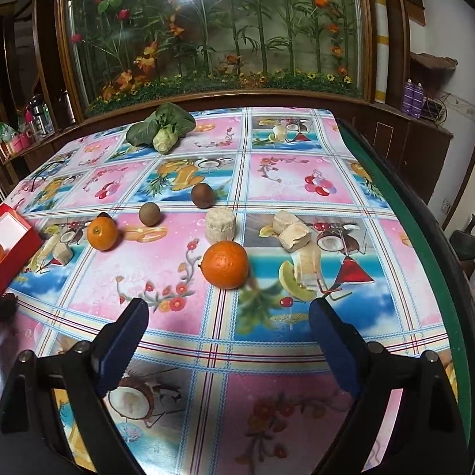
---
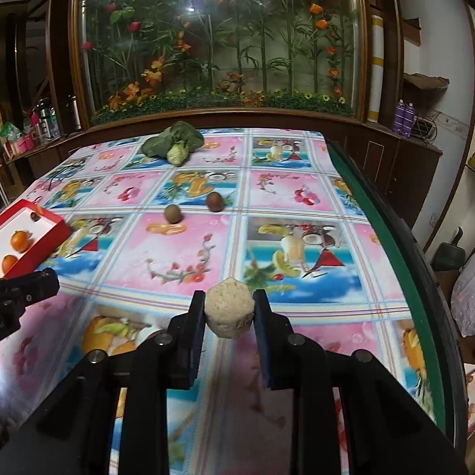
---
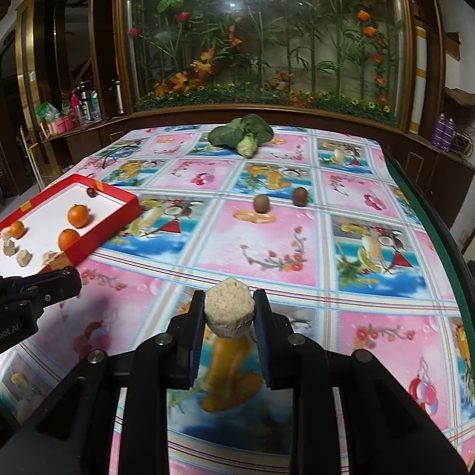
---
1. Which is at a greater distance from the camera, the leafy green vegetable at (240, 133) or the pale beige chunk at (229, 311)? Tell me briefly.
The leafy green vegetable lies farther out.
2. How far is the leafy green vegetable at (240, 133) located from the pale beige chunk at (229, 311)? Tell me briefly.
40.0 cm or so.
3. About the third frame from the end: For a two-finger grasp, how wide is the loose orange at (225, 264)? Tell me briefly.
About 3.3 cm.
